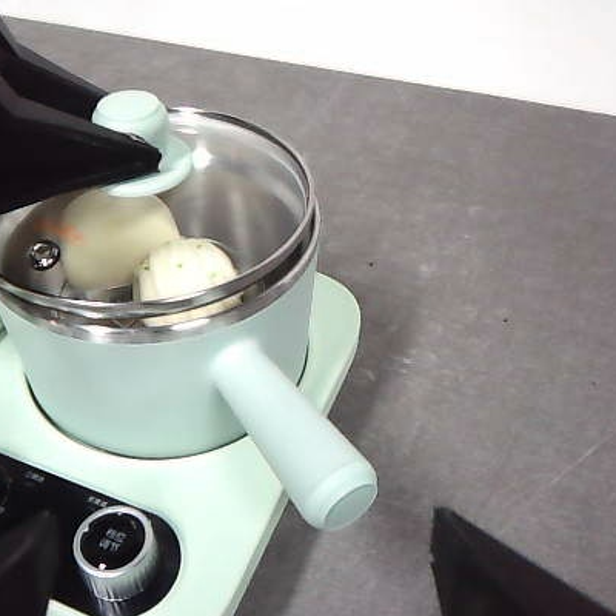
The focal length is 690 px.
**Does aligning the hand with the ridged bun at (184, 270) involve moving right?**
nope

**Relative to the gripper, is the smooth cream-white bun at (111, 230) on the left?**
yep

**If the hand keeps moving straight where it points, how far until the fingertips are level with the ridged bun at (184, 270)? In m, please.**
Close to 0.217 m.

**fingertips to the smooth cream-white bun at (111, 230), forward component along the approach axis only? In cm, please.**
About 24.0 cm, forward only.

